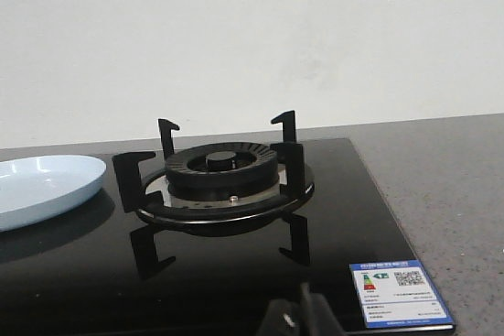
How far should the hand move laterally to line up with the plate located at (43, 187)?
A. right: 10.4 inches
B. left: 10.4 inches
B. left: 10.4 inches
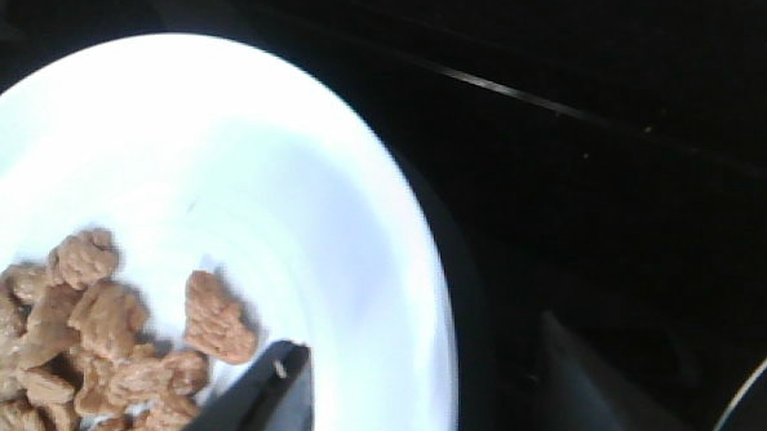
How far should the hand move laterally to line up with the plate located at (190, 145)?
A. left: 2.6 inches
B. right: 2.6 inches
A. left: 2.6 inches
